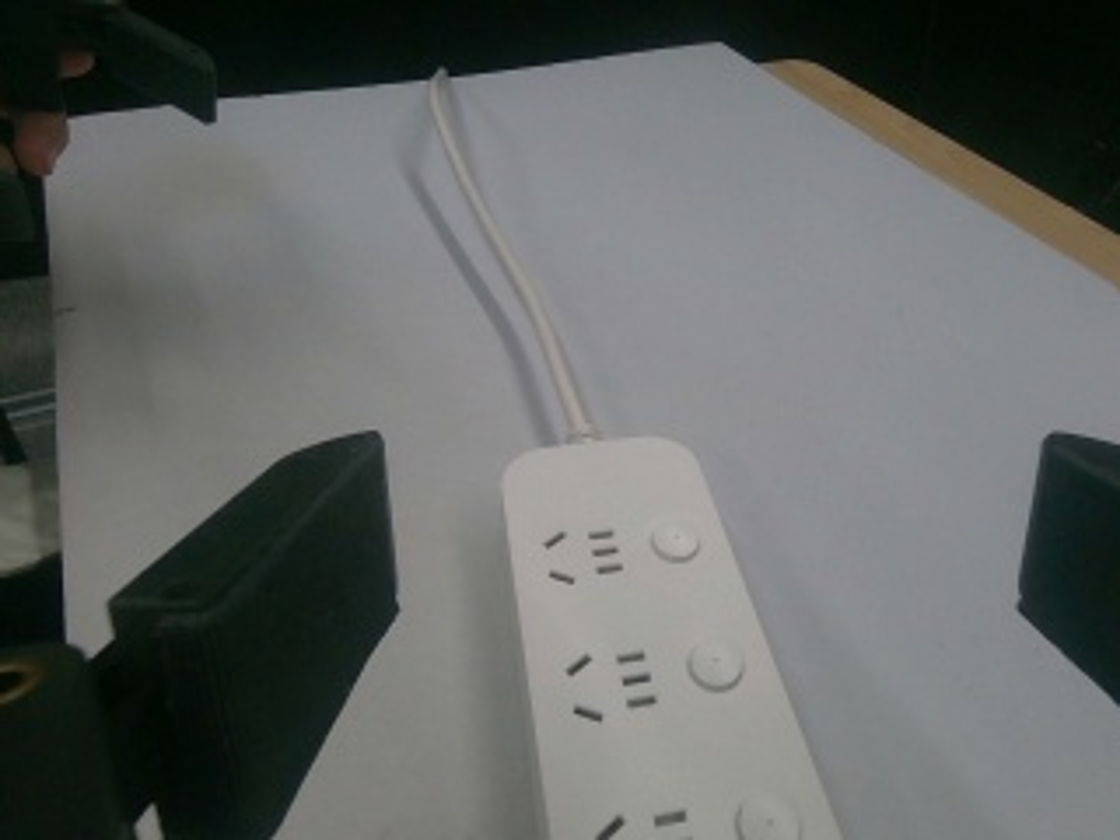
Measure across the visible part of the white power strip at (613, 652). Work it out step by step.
Physical size ≈ 6.5 cm
Opposite edges: (527, 663), (759, 635)
Size in the image = √((759 − 527)² + (663 − 635)²) = 234 px
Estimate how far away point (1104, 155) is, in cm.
175.0
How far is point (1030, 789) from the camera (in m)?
0.221
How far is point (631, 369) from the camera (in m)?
0.338
